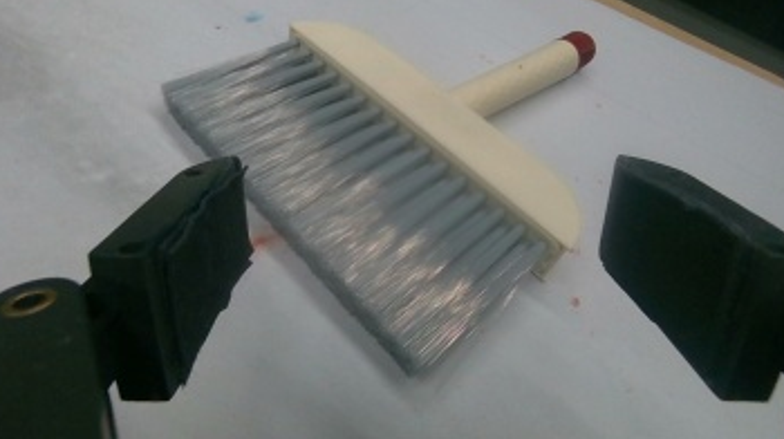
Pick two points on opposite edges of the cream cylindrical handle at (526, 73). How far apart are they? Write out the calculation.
Physical span ≈ 1.9 cm
Opposite edges: (519, 59), (535, 91)
Apparent span = √((535 − 519)² + (91 − 59)²) = 36 px
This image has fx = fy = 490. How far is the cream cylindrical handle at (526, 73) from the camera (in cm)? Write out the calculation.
Depth = focal length × physical span / apparent span = 490 × 1.9 / 36 = 25.9 cm
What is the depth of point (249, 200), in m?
0.177
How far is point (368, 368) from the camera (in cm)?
14.8
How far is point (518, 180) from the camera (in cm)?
18.9
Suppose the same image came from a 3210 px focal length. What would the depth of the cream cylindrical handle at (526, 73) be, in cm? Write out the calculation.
Depth = focal length × physical span / apparent span = 3210 × 1.9 / 36 = 169.4 cm
